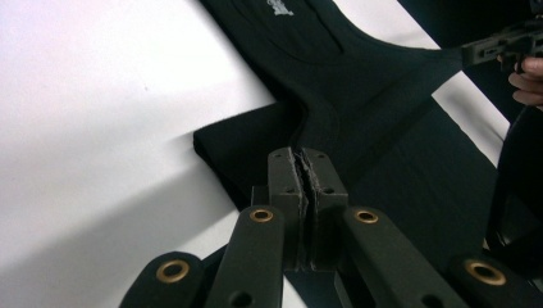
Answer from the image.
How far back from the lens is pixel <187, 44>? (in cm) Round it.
20

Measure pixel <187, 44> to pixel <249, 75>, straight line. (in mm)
49

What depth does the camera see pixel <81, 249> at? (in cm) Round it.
11

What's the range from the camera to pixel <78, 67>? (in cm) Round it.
15

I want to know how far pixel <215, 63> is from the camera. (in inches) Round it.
8

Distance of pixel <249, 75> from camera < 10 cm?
No

